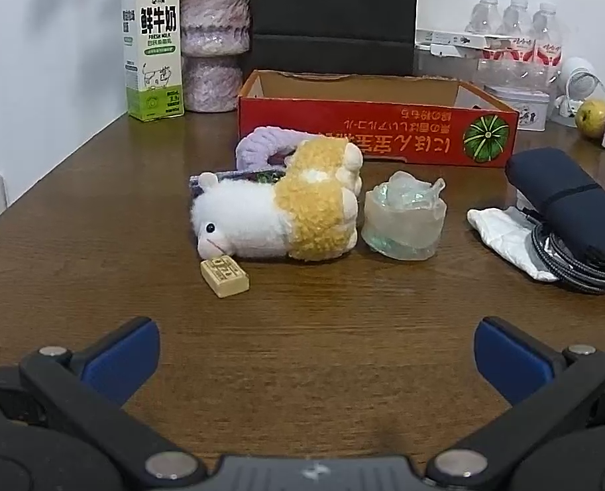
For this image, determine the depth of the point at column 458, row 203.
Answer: 46.4 centimeters
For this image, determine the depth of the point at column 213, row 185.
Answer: 35.2 centimeters
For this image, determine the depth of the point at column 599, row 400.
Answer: 8.2 centimeters
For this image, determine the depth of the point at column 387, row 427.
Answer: 22.0 centimeters
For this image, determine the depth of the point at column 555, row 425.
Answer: 6.9 centimeters
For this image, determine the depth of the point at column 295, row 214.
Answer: 32.4 centimeters
